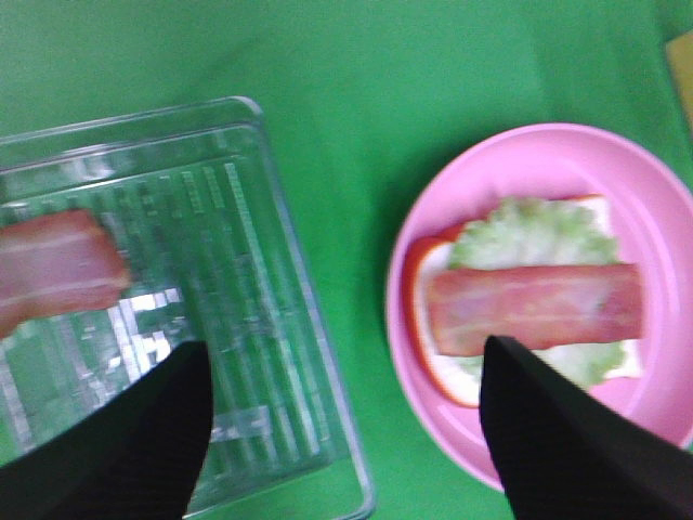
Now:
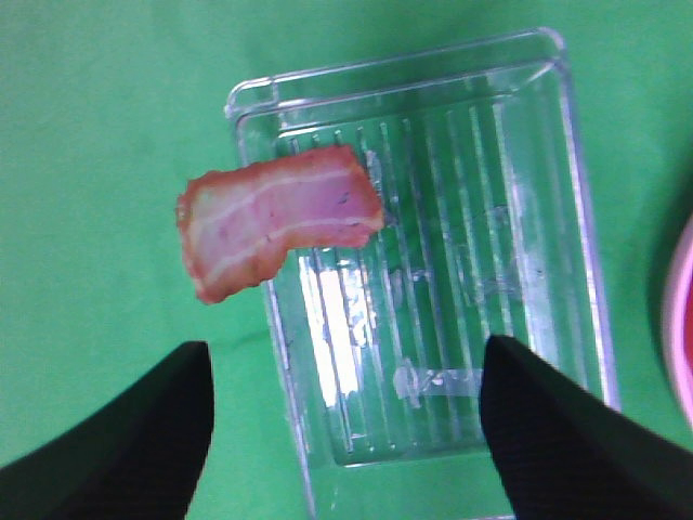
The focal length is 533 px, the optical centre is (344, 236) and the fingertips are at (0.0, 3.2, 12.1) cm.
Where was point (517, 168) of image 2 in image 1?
[254, 219]
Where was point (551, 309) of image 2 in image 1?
[304, 342]
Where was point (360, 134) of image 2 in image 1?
[97, 198]
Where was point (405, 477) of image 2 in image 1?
out of view
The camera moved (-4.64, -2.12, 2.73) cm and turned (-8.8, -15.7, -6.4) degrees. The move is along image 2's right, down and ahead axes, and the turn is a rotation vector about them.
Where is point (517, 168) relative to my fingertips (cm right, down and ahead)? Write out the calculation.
Match in image 1: (254, 219)
Lens distortion: small
Corrected for the turn = (254, 219) rotated by (8.8, 15.7, 6.4) degrees = (408, 134)
Shift in x = 408 - 517 = -109 px
Pixels from centre = 408 - 344 = 64 px
Depth = (focal length * move right - pixels from centre * move ahead) / shift = (533 * (-4.64) - 64 * 2.73) / (-109) = (-2473.12 - 174.72) / (-109) = -2647.84 / (-109) = 24.3 cm
Right of the camera = (x - centre x) * depth / focal length = (517 - 344) * 24.3 / 533 = 7.9 cm
Down from the camera = (y - centre y) * depth / focal length = (168 - 236) * 24.3 / 533 = -3.1 cm
Offset = (right, down, depth) - fingertips = (7.9, -3.1, 24.3) - (0.0, 3.2, 12.1) = (7.9, -6.3, 12.2) cm
Between the fingers? no
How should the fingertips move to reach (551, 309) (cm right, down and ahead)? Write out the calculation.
Match in image 1: (304, 342)
Lens distortion: small
Corrected for the turn = (304, 342) rotated by (8.8, 15.7, 6.4) degrees = (444, 263)
Shift in x = 444 - 551 = -107 px
Pixels from centre = 444 - 344 = 100 px
Depth = (focal length * move right - pixels from centre * move ahead) / shift = (533 * (-4.64) - 100 * 2.73) / (-107) = (-2473.12 - 273) / (-107) = -2746.12 / (-107) = 25.7 cm
Right of the camera = (x - centre x) * depth / focal length = (551 - 344) * 25.7 / 533 = 10.0 cm
Down from the camera = (y - centre y) * depth / focal length = (309 - 236) * 25.7 / 533 = 3.5 cm
Offset = (right, down, depth) - fingertips = (10.0, 3.5, 25.7) - (0.0, 3.2, 12.1) = (10.0, 0.3, 13.6) cm
Between the fingers? no
